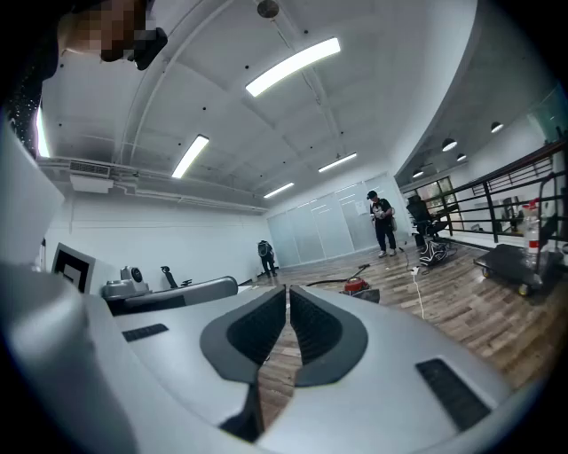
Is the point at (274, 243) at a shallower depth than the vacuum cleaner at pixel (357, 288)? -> No
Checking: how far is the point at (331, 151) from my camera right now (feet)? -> Estimated at 14.0 feet.
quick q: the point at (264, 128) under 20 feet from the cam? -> Yes
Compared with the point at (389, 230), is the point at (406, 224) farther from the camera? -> Yes
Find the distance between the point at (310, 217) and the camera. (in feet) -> Roughly 17.7 feet from the viewpoint.
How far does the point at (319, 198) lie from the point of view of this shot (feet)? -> 17.0 feet or so.
